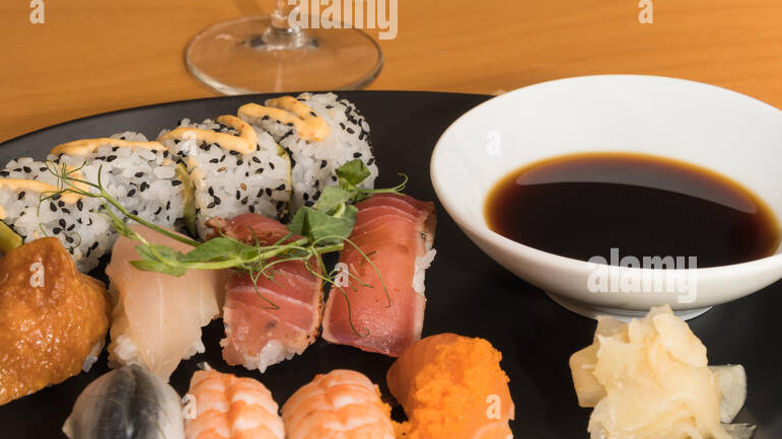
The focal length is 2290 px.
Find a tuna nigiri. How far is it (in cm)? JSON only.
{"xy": [381, 276], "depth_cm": 69.3}
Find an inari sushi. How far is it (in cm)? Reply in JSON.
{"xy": [32, 326], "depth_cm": 65.7}
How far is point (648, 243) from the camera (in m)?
0.725
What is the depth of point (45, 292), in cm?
66.5
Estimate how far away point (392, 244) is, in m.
0.704
